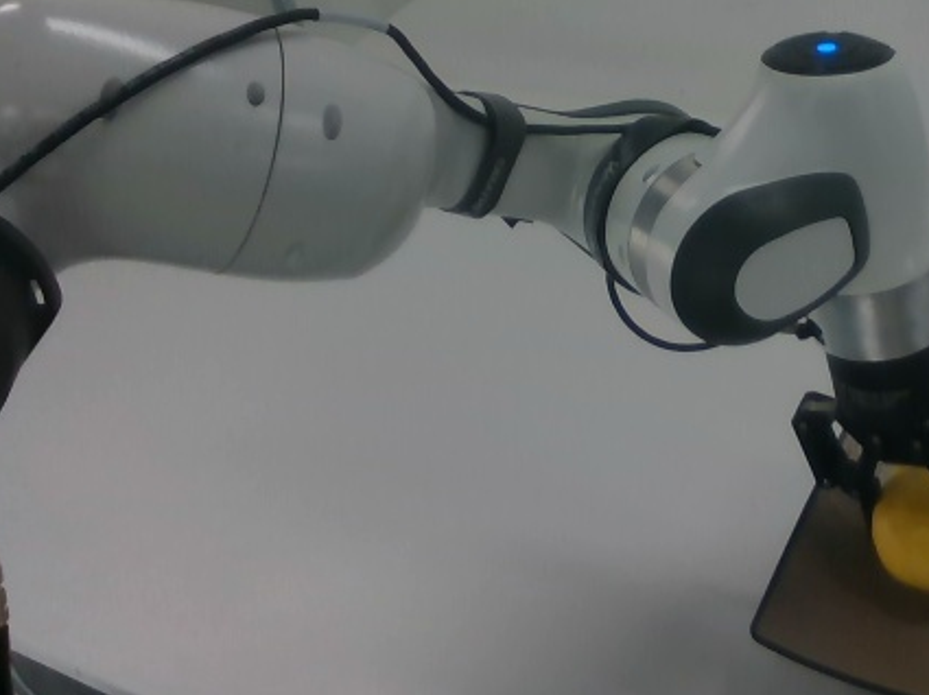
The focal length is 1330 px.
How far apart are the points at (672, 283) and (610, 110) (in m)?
0.139
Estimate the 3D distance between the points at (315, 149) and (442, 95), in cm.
14.5
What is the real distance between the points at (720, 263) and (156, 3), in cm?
28.3
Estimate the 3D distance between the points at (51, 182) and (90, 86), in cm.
3.8
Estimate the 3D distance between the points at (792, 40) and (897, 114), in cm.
7.0
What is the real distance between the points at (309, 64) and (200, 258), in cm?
9.0
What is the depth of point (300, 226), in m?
0.527
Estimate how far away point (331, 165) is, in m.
0.525
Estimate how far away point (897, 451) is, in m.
0.814
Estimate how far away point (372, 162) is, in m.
0.536
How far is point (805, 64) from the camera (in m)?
0.673
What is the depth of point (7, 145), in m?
0.479
